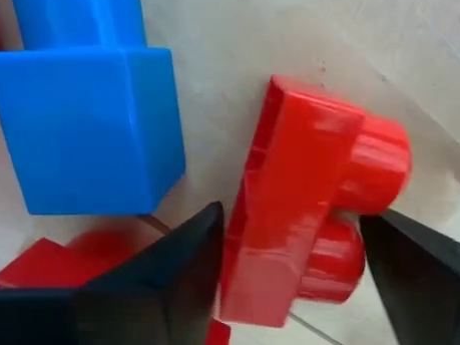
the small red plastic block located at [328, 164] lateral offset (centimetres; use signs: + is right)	0.3
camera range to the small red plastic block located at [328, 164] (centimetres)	7.4
